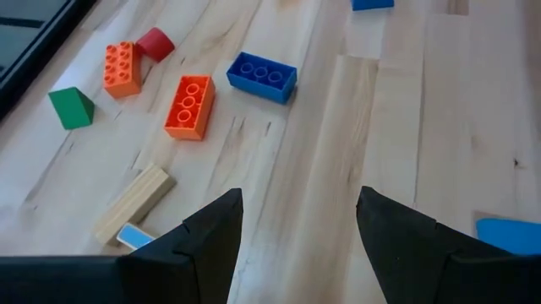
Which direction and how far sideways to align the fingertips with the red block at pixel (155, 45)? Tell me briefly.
Roughly 5.8 inches to the left.

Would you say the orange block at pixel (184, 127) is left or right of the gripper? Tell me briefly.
Pretty sure it's left.

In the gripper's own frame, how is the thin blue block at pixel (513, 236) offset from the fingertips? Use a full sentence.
The gripper should go 6.2 inches to the right, 2.5 inches down and 2.5 inches forward.

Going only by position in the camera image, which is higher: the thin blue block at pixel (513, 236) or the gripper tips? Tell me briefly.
In the camera image, the gripper tips appear higher than the thin blue block at pixel (513, 236).

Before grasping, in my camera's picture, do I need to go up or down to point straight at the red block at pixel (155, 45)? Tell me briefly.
Direction: up.

